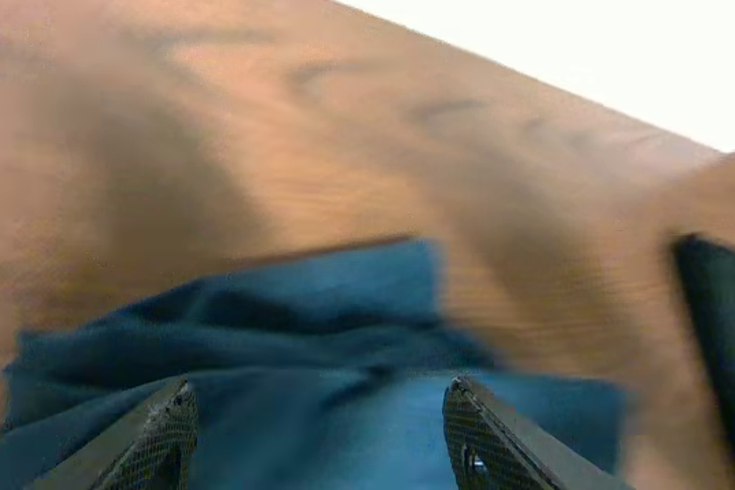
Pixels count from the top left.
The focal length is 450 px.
The sideways correction needed to align the end effector with the navy cloth at [311, 344] is 0.2 inches left.
